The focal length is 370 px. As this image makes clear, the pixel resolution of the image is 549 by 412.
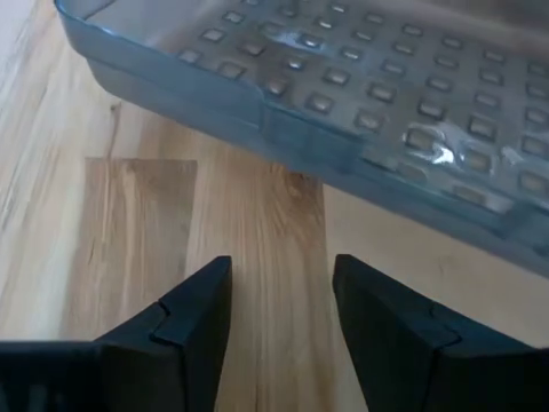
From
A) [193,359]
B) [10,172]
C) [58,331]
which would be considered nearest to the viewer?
[193,359]

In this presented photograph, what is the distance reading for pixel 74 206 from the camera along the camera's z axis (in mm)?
121

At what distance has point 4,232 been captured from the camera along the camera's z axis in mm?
115

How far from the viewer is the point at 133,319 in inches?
2.57

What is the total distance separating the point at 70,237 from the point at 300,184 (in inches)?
3.07

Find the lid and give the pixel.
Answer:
(375,104)

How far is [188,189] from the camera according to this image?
126 millimetres

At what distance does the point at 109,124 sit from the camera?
5.39 inches

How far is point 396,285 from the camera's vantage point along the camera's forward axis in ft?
0.276

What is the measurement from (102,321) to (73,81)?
9.9 cm

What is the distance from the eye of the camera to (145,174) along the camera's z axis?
0.128 m

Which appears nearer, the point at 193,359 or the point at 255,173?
the point at 193,359

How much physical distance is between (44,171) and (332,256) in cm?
10.4

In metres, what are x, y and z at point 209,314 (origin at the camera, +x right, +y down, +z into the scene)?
(-0.013, 0.022, 0.074)

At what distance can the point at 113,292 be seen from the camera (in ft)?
0.355

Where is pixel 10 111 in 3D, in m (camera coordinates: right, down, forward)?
(-0.103, -0.037, 0.138)

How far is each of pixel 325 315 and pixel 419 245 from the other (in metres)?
0.039
